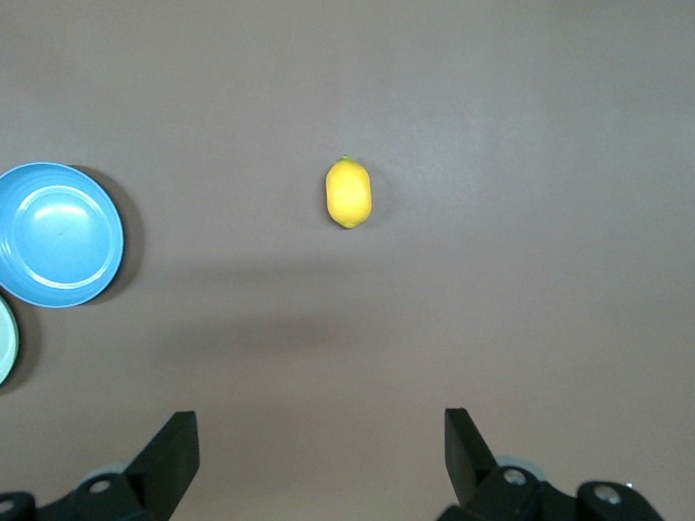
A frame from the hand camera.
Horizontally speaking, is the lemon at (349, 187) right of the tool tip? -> yes
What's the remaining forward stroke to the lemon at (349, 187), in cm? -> 37.9 centimetres
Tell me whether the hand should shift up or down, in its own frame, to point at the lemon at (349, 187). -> up
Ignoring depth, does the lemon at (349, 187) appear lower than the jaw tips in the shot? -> no
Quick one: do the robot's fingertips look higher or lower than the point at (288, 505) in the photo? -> higher
